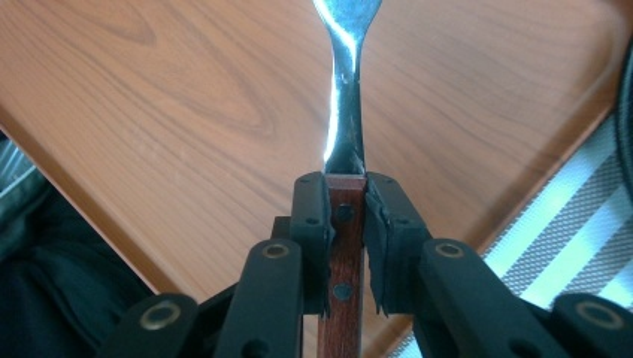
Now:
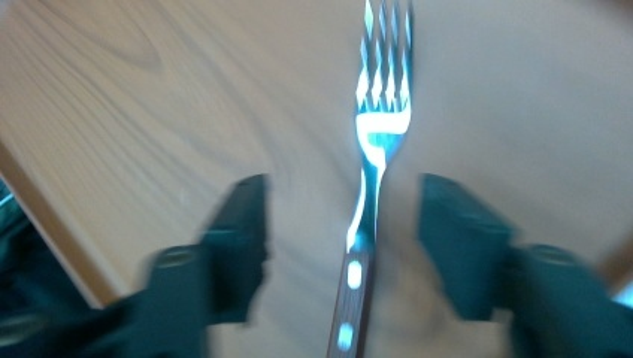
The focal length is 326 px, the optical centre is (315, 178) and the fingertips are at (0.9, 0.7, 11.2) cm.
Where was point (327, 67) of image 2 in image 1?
[300, 29]
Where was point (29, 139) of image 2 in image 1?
[40, 115]
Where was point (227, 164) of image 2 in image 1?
[221, 121]
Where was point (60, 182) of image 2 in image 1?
[74, 151]
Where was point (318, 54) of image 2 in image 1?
[291, 18]
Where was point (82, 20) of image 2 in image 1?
[78, 2]
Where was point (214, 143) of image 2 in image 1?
[207, 104]
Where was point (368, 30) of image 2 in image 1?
out of view
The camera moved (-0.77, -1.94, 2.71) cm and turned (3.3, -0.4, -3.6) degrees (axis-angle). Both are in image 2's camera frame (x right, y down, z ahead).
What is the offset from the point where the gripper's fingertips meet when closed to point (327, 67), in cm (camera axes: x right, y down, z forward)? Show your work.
Same point in image 1: (300, 29)
Lens distortion: small, but the shift is too small to rely on once the turn is undone
Depth ≈ 15.9 cm
Right of the camera = (x - centre x) × depth / focal length = (327 - 315) × 15.9 / 326 = 0.6 cm
Down from the camera = (y - centre y) × depth / focal length = (67 - 178) × 15.9 / 326 = -5.4 cm
Offset = (right, down, depth) - fingertips = (0.6, -5.4, 15.9) - (0.9, 0.7, 11.2) = (-0.3, -6.1, 4.7) cm
Would the fingertips close on that exact spot? no
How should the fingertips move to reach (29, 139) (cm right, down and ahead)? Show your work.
Same point in image 1: (40, 115)
Lens distortion: small
Corrected for the turn = (40, 115) rotated by (-3.3, 0.4, 3.6) degrees = (51, 118)
Disparity in x = 51 - 29 = 22 px
Pixels from centre = 51 - 315 = -264 px
Depth = (focal length × move right - pixels from centre × move ahead) / disparity = (326 × (-0.77) - (-264) × 2.71) / 22 = (-251.02 - (-715.44)) / 22 = 464.42 / 22 = 21.1 cm
Right of the camera ≈ -18.8 cm
Down from the camera ≈ -2.6 cm
Offset = (right, down, depth) - fingertips = (-18.8, -2.6, 21.1) - (0.9, 0.7, 11.2) = (-19.7, -3.3, 9.9) cm
Would the fingertips close on that exact spot? no
